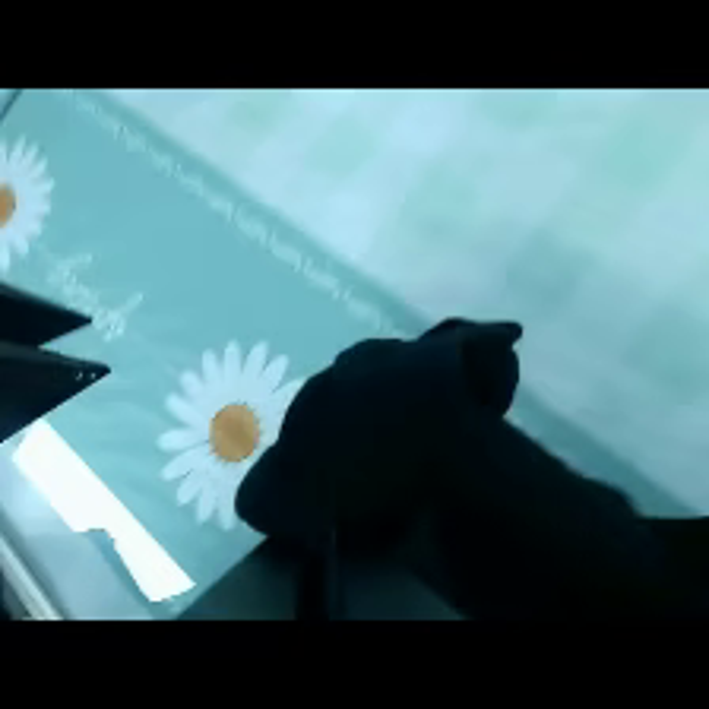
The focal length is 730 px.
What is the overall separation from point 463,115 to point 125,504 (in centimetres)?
33.6

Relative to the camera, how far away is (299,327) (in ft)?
1.503

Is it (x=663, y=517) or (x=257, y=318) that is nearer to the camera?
(x=663, y=517)

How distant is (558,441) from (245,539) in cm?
19.9

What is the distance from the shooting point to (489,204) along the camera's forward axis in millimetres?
411

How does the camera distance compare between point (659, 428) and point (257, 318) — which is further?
point (257, 318)

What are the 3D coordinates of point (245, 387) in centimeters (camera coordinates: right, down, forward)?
(-4.1, -0.4, 47.1)

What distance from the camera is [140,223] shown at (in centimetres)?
54.0

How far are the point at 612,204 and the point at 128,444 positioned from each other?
343 millimetres

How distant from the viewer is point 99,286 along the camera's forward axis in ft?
1.803

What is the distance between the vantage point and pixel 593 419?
1.193 ft

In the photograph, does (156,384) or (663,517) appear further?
(156,384)

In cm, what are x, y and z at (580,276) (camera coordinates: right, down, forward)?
(14.2, -6.1, 37.9)

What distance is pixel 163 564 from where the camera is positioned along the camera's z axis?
482 millimetres

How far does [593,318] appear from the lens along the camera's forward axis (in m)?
0.372

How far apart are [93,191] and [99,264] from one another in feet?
0.208

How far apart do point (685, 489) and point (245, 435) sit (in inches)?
9.86

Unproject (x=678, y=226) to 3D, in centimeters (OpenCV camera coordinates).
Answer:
(18.4, -8.3, 36.1)

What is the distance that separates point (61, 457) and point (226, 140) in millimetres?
262

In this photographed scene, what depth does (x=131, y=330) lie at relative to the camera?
52.7 centimetres

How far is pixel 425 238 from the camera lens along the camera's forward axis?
42.6cm
